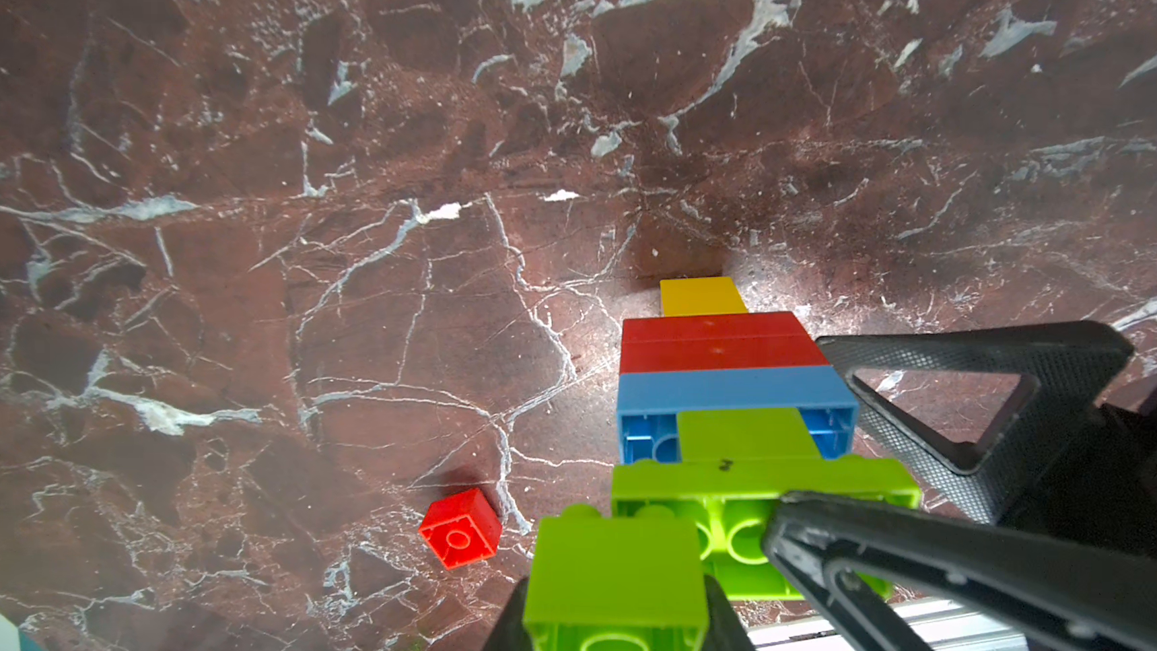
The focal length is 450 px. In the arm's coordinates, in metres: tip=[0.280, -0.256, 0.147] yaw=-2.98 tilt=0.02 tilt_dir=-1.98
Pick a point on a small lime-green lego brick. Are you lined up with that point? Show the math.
Small lime-green lego brick: pixel (613, 606)
Spot straight below the gripper: (617, 595)
Gap right in the image ≈ -0.001 m
Gap up in the image ≈ 0.014 m, ignoring height (the point only appears below the landing spot because of the viewpoint)
Image right, in the arm's axes = (cos(yaw), sin(yaw)) = (cos(-2.98), sin(-2.98)) = (-0.987, -0.161)
Image up, in the arm's axes = (-sin(yaw), cos(yaw)) = (0.161, -0.987)
Move = gap right × image right + gap up × image up = -0.001 × (-0.987, -0.161) + 0.014 × (0.161, -0.987) = (0.003, -0.014) m
Target = tip + move = (0.280, -0.256) + (0.003, -0.014) = (0.283, -0.270) m
Distance to move = √(0.003² + (-0.014)²) = 0.014 m
Lined up (within 0.02 m)? 0.014 < 0.02, so yes
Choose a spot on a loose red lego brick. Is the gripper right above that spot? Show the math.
Loose red lego brick: pixel (458, 536)
Spot straight below the gripper: (617, 595)
Gap right in the image ≈ -0.089 m
Gap up in the image ≈ -0.118 m, ignoring height (the point only appears above the landing spot because of the viewpoint)
Image right, in the arm's axes = (cos(yaw), sin(yaw)) = (cos(-2.98), sin(-2.98)) = (-0.987, -0.161)
Image up, in the arm's axes = (-sin(yaw), cos(yaw)) = (0.161, -0.987)
Move = gap right × image right + gap up × image up = -0.089 × (-0.987, -0.161) + (-0.118) × (0.161, -0.987) = (0.069, 0.131) m
Target = tip + move = (0.280, -0.256) + (0.069, 0.131) = (0.349, -0.125) m
Distance to move = √(0.069² + 0.131²) = 0.148 m
Lined up (within 0.02 m)? 0.148 ≥ 0.02, so no
